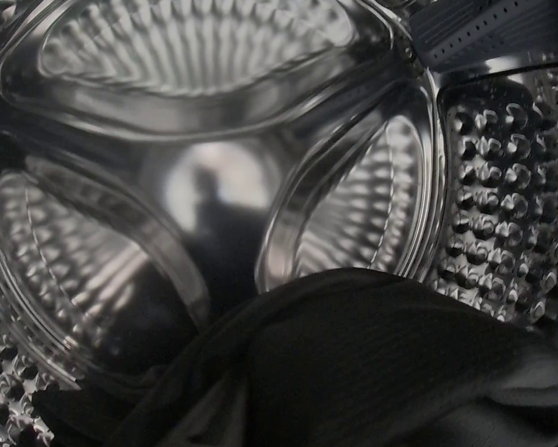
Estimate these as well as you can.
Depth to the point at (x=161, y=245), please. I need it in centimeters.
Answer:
~16.1 cm.
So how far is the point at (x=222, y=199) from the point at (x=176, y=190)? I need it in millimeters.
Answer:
~34 mm.
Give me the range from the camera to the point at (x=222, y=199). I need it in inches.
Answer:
~6.4 in.
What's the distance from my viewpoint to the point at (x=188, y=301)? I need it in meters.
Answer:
~0.168 m.
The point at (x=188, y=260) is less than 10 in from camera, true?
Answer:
Yes.
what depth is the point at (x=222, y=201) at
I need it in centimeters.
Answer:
~16.3 cm.
